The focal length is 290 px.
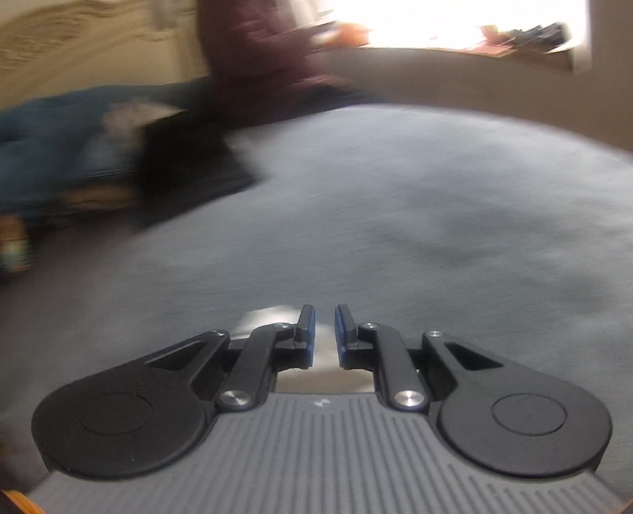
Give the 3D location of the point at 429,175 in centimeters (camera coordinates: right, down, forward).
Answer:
(16.5, -11.8, 44.0)

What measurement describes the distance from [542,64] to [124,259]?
1.595 metres

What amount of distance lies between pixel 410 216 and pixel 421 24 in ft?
6.524

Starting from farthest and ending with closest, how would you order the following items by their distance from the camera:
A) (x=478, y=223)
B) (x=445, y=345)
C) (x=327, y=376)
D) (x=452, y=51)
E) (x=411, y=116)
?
1. (x=452, y=51)
2. (x=411, y=116)
3. (x=478, y=223)
4. (x=327, y=376)
5. (x=445, y=345)

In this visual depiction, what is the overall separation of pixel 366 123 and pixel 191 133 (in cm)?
39.6

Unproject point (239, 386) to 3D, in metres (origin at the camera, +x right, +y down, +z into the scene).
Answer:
(-0.020, 0.032, 0.063)

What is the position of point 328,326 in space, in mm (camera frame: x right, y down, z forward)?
(3, 72, 276)

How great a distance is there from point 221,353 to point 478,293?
0.265 meters

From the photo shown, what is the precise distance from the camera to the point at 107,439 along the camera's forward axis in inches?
1.50

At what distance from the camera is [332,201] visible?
1.407 feet

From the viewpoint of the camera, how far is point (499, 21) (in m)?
1.065

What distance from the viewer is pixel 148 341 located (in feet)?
0.954

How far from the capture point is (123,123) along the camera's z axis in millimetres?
515

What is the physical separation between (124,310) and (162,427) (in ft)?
1.242

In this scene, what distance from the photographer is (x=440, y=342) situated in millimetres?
82

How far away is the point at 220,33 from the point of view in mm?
611

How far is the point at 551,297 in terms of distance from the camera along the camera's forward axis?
0.242 metres

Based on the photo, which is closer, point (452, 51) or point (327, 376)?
point (327, 376)

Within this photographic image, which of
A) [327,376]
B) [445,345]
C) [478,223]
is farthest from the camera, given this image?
[478,223]

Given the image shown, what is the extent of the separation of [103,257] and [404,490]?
56.9cm

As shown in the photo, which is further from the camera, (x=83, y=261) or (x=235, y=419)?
(x=83, y=261)

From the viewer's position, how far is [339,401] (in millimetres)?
60
